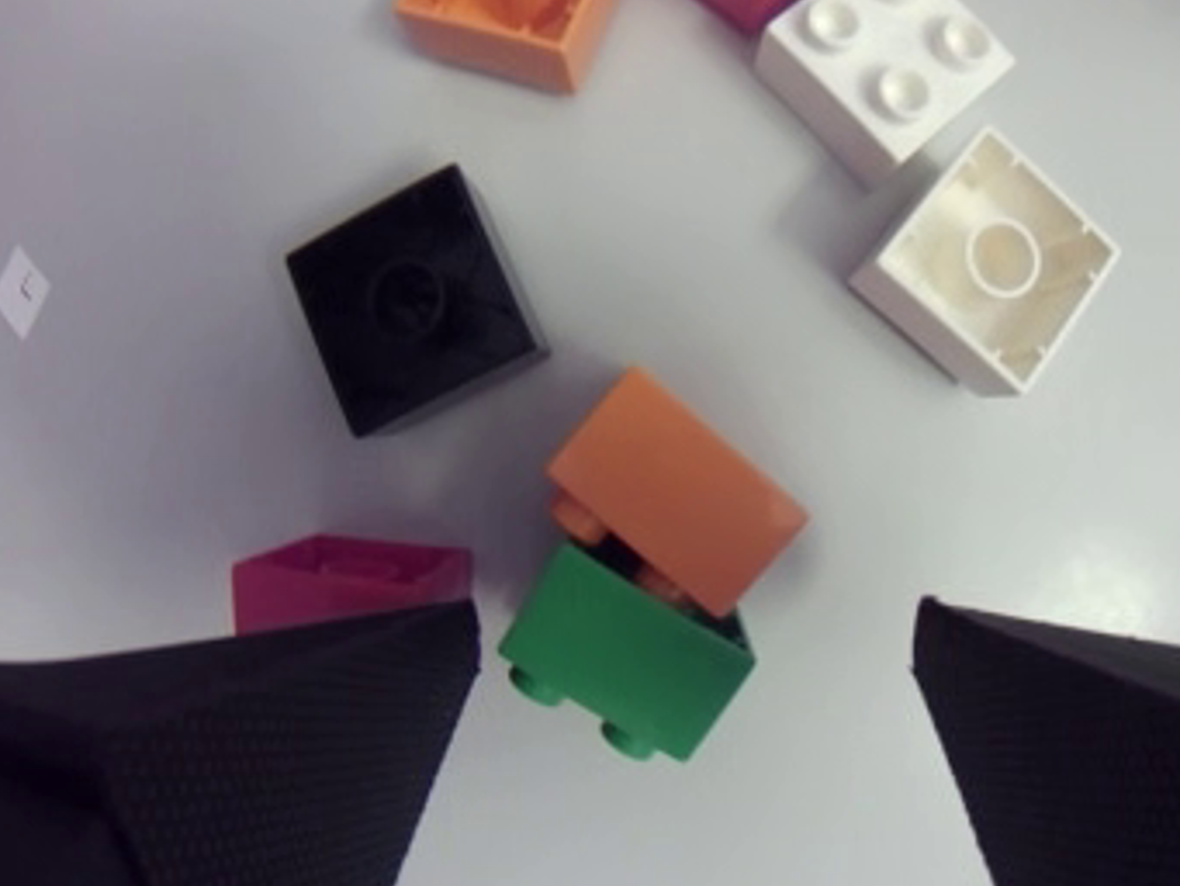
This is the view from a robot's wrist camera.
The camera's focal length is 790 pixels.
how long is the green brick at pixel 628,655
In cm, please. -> 3 cm.
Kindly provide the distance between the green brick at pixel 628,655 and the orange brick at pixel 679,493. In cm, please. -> 2 cm.
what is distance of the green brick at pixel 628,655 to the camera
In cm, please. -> 10 cm.
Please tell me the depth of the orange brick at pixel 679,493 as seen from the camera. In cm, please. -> 11 cm.
